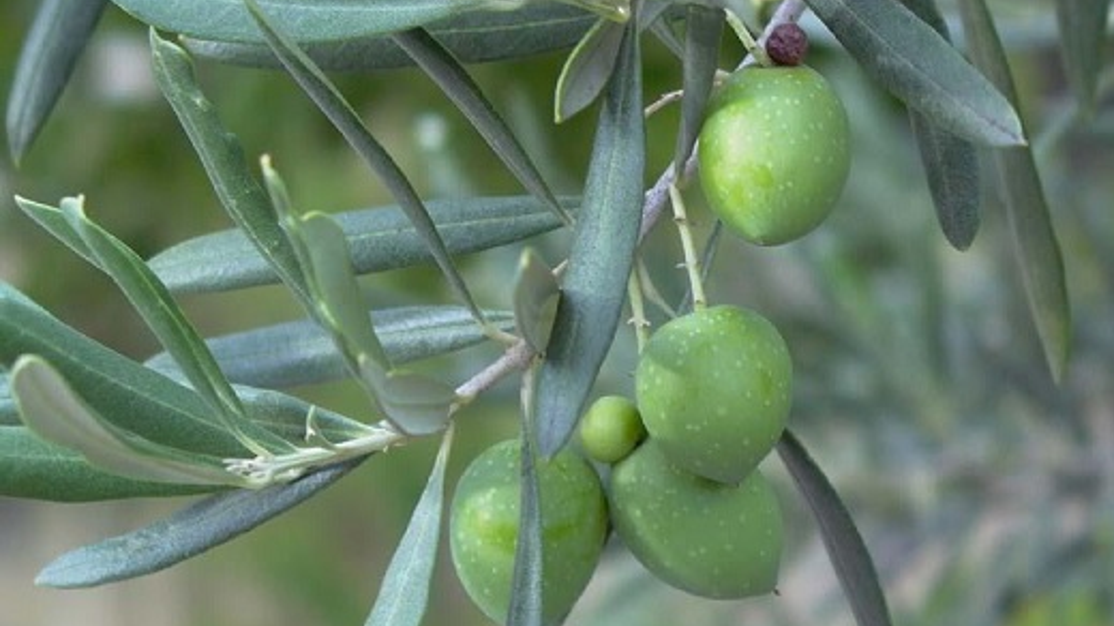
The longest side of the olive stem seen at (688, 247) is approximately 1.6 cm.
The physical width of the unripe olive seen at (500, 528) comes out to 2.1 cm.
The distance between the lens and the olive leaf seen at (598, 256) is 29.5 cm.
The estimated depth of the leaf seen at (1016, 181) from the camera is 35.0 cm.
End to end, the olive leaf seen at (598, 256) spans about 5.1 cm.
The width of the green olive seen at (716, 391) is 2.0 cm.
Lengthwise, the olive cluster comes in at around 6.9 cm.
